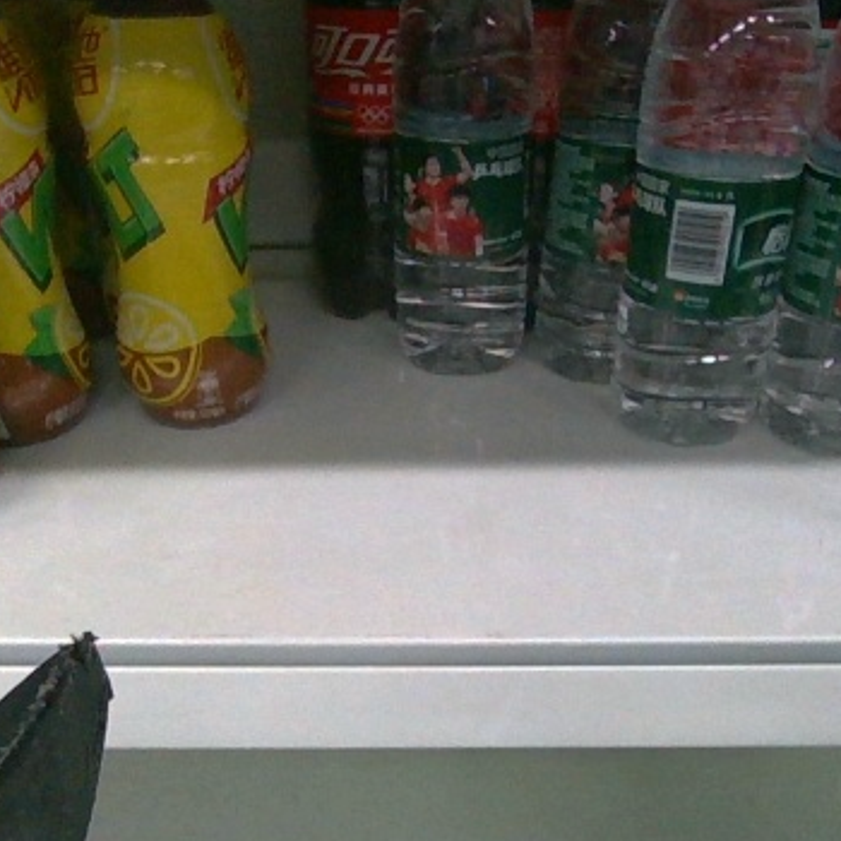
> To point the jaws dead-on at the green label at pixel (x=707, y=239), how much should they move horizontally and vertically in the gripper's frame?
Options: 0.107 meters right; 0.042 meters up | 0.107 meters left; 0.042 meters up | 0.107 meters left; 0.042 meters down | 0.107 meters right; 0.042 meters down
0.107 meters right; 0.042 meters down
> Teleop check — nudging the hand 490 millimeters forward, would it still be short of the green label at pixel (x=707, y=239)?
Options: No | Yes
No
